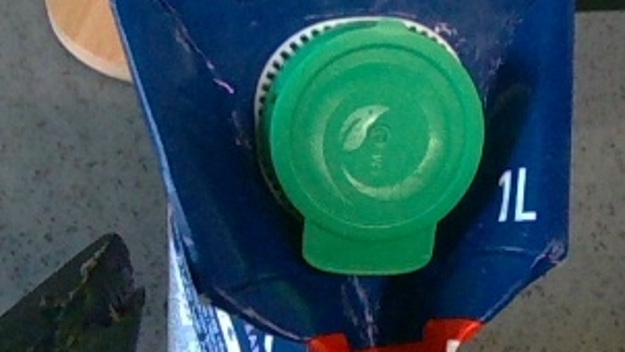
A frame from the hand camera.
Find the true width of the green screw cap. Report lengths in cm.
It measures about 2.9 cm.
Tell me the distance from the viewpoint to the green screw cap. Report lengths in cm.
Its depth is about 10.8 cm.
